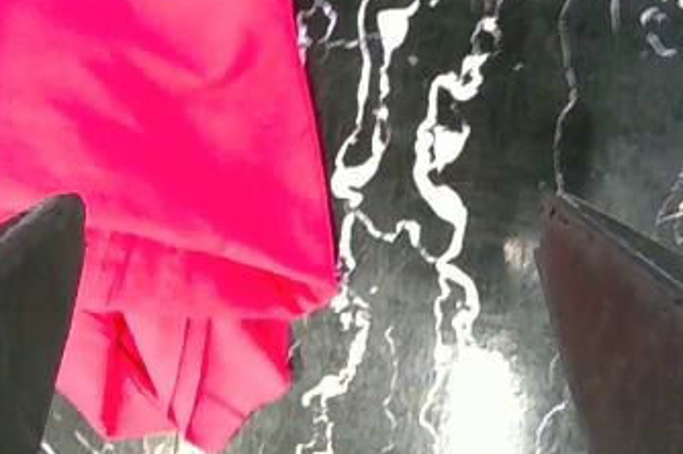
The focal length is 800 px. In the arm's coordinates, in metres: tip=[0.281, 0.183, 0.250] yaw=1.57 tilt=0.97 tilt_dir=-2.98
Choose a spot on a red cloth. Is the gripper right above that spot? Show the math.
Red cloth: pixel (99, 50)
Going straight down, the gripper lands at: (426, 186)
Gap right in the image ~ -0.129 m
Gap up in the image ~ 0.059 m
Image right, in the arm's axes = (cos(yaw), sin(yaw)) = (cos(1.57), sin(1.57)) = (0.001, 1.000)
Image up, in the arm's axes = (-sin(yaw), cos(yaw)) = (-1.000, 0.001)
Move = gap right * image right + gap up * image up = -0.129 * (0.001, 1.000) + 0.059 * (-1.000, 0.001) = (-0.059, -0.129) m
New position = tip + move = (0.281, 0.183) + (-0.059, -0.129) = (0.222, 0.054) m
Length of the move = sqrt((-0.059)**2 + (-0.129)**2) = 0.142 m
Lined up (within 0.02 m)? 0.142 >= 0.02, so no
